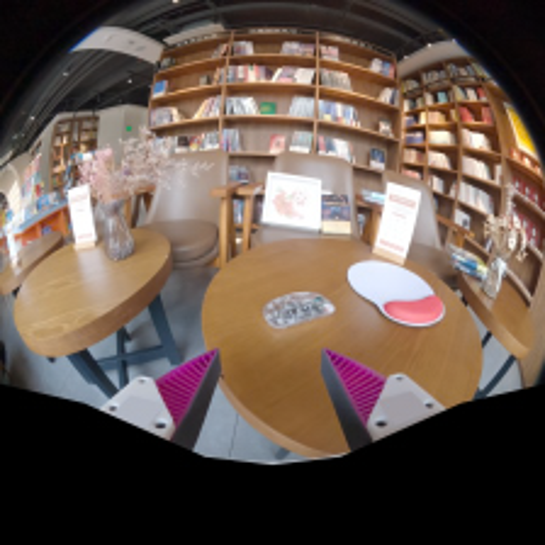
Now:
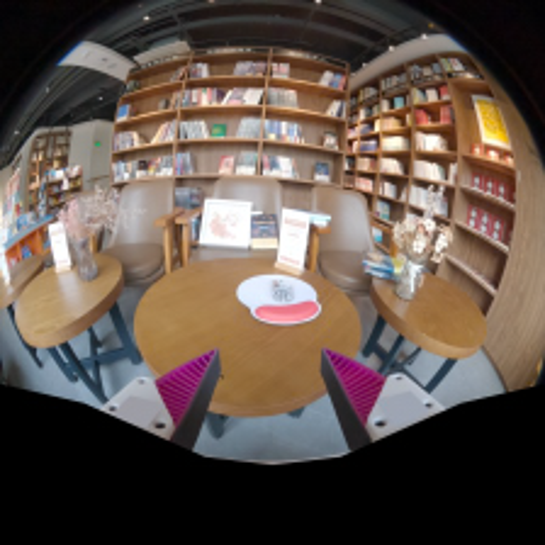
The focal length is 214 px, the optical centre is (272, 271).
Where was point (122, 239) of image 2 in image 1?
[163, 215]
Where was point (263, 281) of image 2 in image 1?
[375, 268]
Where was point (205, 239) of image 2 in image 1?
[269, 217]
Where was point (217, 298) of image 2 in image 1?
[327, 288]
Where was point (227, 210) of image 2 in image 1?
[293, 186]
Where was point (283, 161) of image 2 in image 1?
[339, 144]
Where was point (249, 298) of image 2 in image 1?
[368, 290]
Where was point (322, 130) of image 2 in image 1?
[375, 116]
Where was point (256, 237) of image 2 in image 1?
[327, 219]
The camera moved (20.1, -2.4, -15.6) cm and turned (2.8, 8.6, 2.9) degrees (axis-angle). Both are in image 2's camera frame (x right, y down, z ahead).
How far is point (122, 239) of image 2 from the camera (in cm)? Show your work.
Match in image 1: (163, 215)
Lens distortion: too large to triangulate
Estimated depth ≈ 116.9 cm
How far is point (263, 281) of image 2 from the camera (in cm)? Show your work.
Match in image 1: (375, 268)
Lens distortion: too large to triangulate
Estimated depth ≈ 68.6 cm
